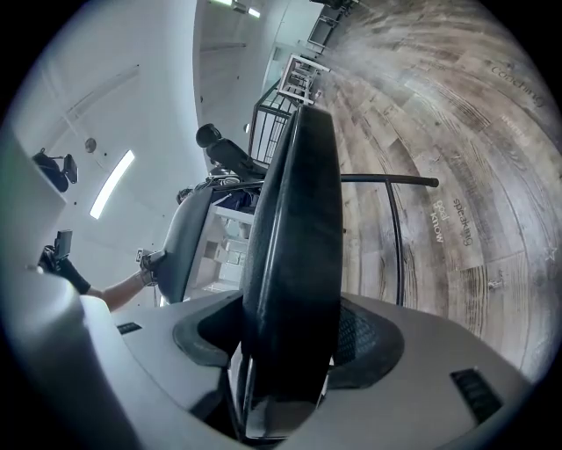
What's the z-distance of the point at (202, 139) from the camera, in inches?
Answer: Roughly 35.7 in.
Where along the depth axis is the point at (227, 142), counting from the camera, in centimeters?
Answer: It's 105.5 cm away.
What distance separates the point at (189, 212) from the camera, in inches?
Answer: 25.9 in.
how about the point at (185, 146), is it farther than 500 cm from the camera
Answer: No
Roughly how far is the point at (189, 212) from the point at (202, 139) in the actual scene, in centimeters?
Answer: roughly 71.7 cm
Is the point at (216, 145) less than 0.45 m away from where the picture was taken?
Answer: No
